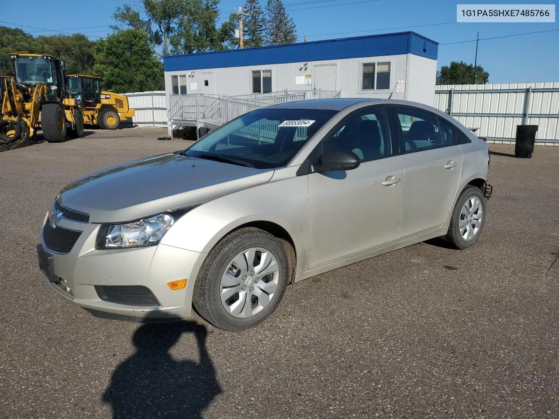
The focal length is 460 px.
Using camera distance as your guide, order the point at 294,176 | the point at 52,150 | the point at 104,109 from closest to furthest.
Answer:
the point at 294,176 < the point at 52,150 < the point at 104,109

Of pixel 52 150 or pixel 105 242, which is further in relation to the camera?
pixel 52 150

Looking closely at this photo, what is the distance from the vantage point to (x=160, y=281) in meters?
2.88

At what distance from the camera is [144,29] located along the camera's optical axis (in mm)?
55156

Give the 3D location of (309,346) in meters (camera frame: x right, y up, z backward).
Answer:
(0.20, -0.93, -3.17)

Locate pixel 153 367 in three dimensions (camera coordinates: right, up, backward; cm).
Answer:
(-79, -99, -292)

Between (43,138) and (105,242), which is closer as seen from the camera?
(105,242)

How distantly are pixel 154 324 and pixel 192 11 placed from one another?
181 ft

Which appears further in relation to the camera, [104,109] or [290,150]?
[104,109]

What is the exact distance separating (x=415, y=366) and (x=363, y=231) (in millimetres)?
1296

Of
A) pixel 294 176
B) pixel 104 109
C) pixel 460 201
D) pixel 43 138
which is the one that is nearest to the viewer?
pixel 294 176

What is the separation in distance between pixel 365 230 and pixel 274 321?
3.67ft

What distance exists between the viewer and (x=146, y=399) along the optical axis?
262 cm

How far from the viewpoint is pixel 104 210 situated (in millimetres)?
2975

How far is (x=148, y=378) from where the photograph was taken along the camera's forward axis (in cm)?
280

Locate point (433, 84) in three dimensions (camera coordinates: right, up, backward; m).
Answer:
(6.35, 5.13, -19.11)

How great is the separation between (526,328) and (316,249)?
1.64 meters

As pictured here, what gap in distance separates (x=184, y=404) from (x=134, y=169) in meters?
2.04

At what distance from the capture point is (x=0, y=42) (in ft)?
214

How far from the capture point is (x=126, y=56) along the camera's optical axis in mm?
48281

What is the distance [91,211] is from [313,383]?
178 centimetres

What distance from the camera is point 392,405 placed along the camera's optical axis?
2.56 m

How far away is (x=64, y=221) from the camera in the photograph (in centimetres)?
315
